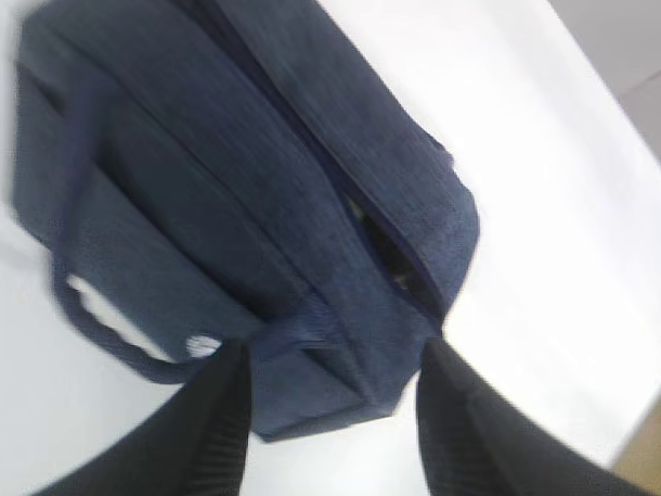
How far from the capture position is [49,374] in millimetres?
340

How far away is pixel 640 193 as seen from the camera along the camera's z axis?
611 mm

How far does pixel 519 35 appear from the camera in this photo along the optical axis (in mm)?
626

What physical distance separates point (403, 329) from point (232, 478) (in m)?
0.14

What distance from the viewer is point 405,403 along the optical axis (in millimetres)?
423

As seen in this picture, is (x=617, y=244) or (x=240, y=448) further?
(x=617, y=244)

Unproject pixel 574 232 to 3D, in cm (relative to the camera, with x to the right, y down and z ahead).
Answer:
(25.0, -1.6, 55.1)

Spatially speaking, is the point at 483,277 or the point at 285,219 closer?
the point at 285,219

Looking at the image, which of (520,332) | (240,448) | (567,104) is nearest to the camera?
(240,448)

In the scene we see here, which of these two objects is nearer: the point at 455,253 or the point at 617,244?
the point at 455,253

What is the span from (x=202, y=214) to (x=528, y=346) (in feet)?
1.19

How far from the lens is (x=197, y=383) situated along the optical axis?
0.10 metres

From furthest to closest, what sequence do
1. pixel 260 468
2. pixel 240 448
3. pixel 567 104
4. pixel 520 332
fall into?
pixel 567 104 > pixel 520 332 > pixel 260 468 > pixel 240 448

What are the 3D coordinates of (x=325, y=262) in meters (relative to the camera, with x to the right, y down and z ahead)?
(-0.002, 0.006, 0.217)

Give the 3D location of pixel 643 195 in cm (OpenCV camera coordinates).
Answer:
(35.4, -5.9, 61.1)

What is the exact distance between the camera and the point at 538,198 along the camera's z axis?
549 millimetres

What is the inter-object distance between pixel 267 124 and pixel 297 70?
0.120 feet

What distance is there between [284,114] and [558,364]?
38.1 centimetres

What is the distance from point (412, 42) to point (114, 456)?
0.55 m

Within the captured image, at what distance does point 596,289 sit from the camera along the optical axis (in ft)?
1.76

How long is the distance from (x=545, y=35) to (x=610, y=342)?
0.37 m

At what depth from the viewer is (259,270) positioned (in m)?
0.22

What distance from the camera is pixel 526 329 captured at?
19.25 inches
